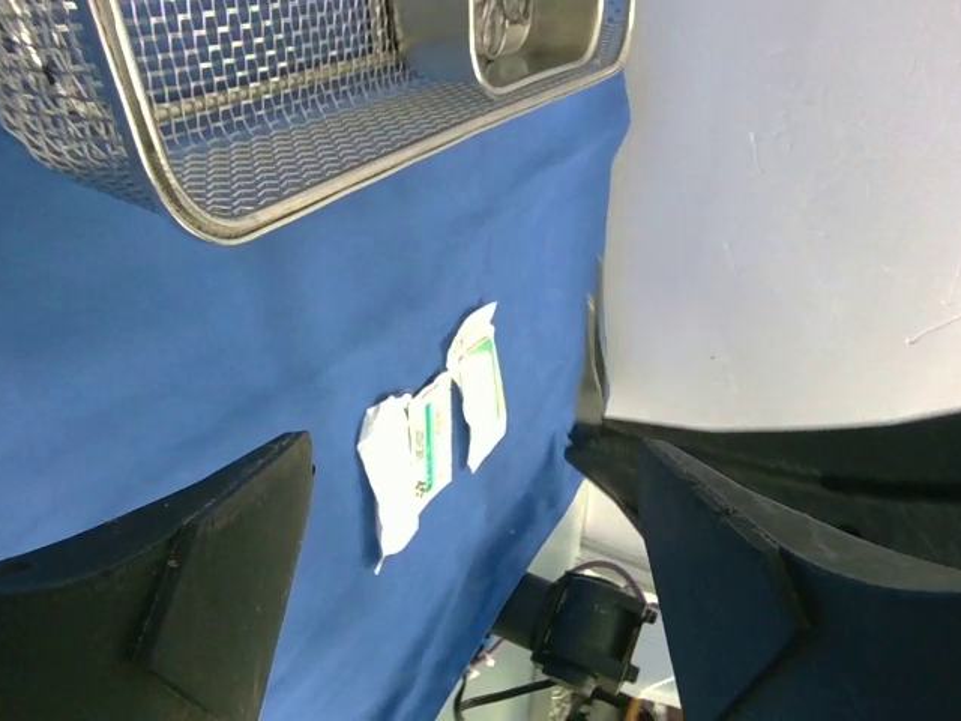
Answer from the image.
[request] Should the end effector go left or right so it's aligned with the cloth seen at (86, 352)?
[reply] left
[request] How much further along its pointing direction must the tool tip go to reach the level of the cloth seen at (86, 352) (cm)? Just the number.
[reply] 5.1
